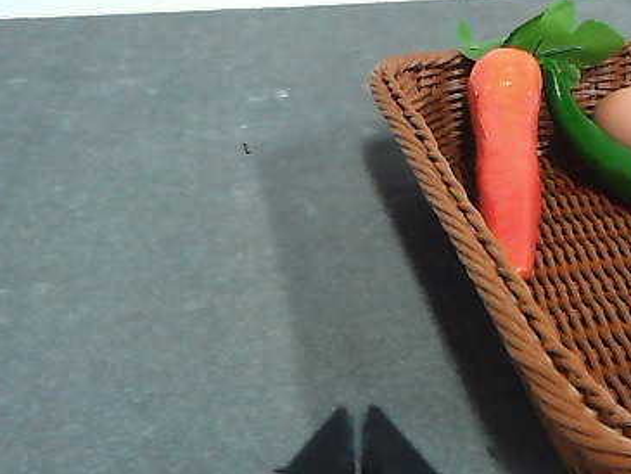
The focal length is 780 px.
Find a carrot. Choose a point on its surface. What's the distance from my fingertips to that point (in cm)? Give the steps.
Where the fingertips would meet: at (365, 428), depth ≈ 12.3 cm
Carrot: at (505, 78), depth ≈ 38.8 cm
Forward = object depth - fingertip depth = 38.8 - 12.3 = 26.5 cm
Right of the fingertips ≈ 7.1 cm
Down from the fingertips ≈ -10.9 cm
Straight-line distance = sqrt(forward^2 + right^2 + down^2) = sqrt(26.5^2 + 7.1^2 + (-10.9)^2) = 29.5 cm
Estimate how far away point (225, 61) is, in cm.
60.5
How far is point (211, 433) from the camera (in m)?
0.28
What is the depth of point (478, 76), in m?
0.40
